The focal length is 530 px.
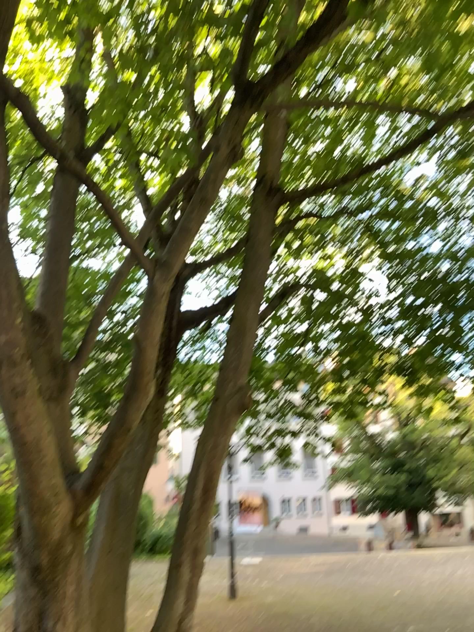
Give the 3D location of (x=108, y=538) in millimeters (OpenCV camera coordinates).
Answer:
(-839, 1509, 3480)

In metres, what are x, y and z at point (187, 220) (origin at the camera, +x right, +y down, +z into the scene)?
(-0.25, -0.47, 2.78)

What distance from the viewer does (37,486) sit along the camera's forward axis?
2.97 m

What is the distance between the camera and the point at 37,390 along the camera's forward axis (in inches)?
106

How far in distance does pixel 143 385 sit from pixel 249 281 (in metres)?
1.41

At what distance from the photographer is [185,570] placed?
3.61 metres

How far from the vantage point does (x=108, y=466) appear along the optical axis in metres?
3.09

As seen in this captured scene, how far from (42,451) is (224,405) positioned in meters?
1.35

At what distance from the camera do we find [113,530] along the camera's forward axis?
11.6ft

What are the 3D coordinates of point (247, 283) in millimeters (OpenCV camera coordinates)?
(82, -191, 3979)

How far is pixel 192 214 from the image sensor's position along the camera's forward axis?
2.77 m

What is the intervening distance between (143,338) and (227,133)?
45.8 inches

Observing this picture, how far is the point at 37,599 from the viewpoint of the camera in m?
3.26

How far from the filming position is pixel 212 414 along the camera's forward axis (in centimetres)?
378

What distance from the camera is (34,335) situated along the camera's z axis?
2715mm
